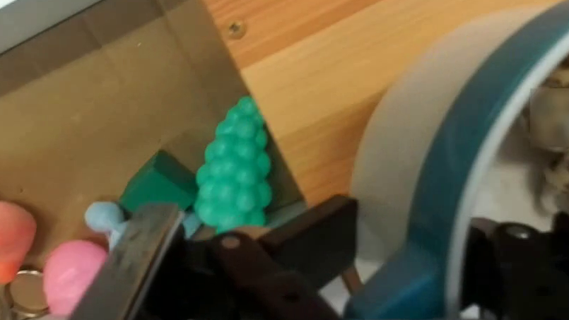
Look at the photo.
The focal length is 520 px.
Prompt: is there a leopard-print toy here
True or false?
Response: false

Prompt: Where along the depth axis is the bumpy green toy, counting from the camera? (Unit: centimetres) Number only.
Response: 28.0

